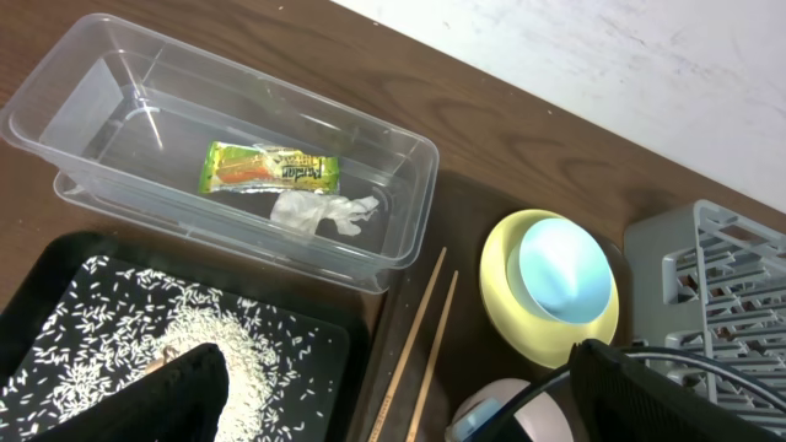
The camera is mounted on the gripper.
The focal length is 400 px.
If only the right half of the picture were kept, would the yellow-green snack wrapper at (x=260, y=167) be cropped out? Yes
Which side, left or right, should the arm veer to avoid clipping the yellow-green snack wrapper at (x=260, y=167)? Right
